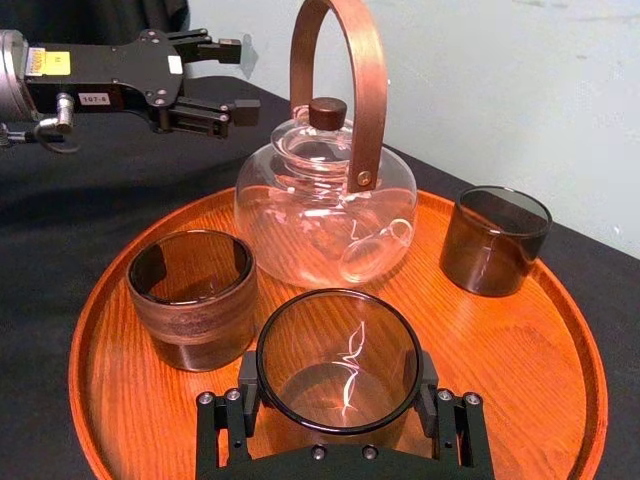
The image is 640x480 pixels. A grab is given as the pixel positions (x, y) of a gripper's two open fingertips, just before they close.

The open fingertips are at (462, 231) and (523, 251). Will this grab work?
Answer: No

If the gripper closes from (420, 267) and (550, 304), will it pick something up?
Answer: No

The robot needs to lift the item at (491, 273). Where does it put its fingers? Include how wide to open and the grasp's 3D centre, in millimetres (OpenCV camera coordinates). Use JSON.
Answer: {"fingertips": [[435, 224], [554, 258]], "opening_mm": 87, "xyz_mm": [129, -4, 298]}

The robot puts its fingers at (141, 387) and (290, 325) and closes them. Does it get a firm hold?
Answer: No

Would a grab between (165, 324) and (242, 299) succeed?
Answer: No

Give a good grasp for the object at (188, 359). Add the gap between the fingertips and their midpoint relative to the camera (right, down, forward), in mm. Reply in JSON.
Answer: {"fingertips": [[121, 320], [271, 282]], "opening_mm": 90, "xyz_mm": [-74, 33, 239]}

